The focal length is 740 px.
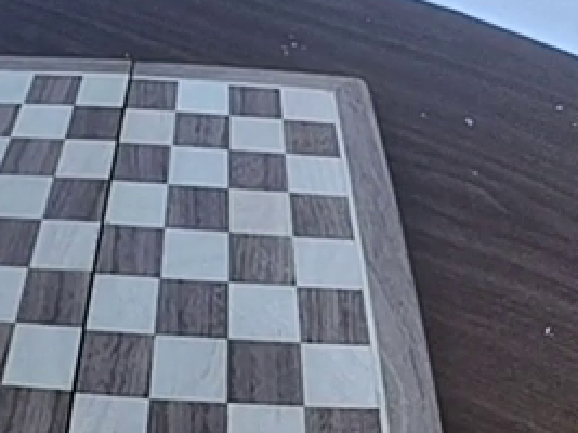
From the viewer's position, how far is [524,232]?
408mm

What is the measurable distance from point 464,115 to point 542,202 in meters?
0.088

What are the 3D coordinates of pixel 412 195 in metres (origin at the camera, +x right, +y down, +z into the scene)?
(0.070, -0.012, 0.416)

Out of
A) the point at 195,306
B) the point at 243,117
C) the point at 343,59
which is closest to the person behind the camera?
the point at 195,306

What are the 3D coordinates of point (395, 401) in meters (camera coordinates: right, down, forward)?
(0.043, 0.073, 0.285)

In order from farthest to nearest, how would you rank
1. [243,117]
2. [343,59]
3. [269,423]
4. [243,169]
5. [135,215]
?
[343,59] > [243,117] > [243,169] > [135,215] > [269,423]

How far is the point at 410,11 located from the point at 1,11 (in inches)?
12.91

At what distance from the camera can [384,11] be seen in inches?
22.93

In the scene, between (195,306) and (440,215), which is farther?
(440,215)

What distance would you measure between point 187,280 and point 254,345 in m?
0.043

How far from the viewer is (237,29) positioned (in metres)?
0.530

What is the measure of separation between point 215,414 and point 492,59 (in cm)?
39.0

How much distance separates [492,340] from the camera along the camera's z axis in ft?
1.136

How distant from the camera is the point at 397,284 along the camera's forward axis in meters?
0.331

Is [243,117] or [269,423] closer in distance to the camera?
[269,423]

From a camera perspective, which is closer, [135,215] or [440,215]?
[135,215]

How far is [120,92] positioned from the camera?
408 mm

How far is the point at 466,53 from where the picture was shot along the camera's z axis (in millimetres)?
551

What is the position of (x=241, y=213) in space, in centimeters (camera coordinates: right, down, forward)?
(-2.3, -0.2, 34.9)

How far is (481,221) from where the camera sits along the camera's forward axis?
0.409 meters

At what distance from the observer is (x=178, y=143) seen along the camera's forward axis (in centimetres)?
38.1

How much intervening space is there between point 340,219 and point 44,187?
0.476 feet

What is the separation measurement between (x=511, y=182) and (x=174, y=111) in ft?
0.682
